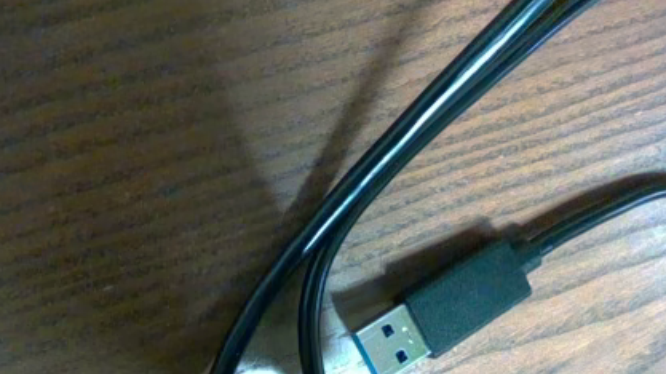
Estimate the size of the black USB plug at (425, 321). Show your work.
True size ≈ 4.4 cm
Endpoints: (365, 362), (525, 256)
Size in pixels = sqrt((525 - 365)^2 + (362 - 256)^2) = 192 px
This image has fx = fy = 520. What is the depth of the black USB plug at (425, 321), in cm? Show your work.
Depth = focal length * true size / size in pixels = 520 * 4.4 / 192 = 11.9 cm
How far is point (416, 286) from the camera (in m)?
0.112
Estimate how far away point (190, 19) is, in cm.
8.6
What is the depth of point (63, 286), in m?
0.091
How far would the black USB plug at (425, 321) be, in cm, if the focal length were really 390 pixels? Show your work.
Depth = focal length * true size / size in pixels = 390 * 4.4 / 192 = 8.9 cm
